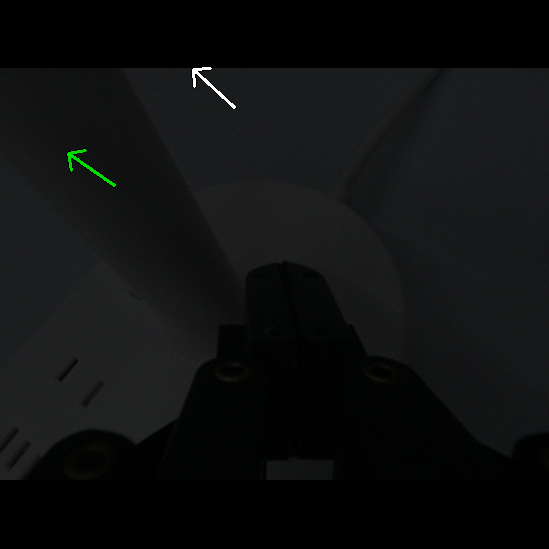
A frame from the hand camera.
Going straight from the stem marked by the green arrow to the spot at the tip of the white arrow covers 20.8 cm.
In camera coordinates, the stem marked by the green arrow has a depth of 6.0 cm.
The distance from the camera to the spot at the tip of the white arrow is 24.3 cm.
